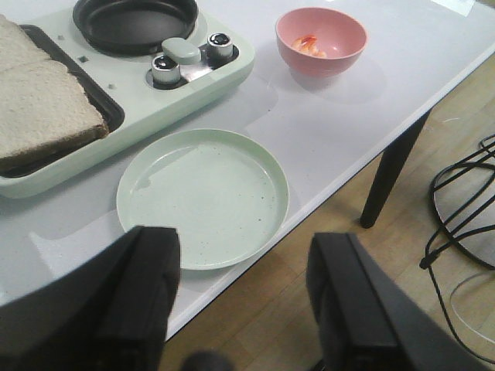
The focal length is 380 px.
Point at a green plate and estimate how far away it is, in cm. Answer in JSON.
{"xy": [209, 183], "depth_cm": 44.1}
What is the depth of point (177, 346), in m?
1.065
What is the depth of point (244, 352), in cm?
106.4
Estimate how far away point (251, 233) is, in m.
0.401
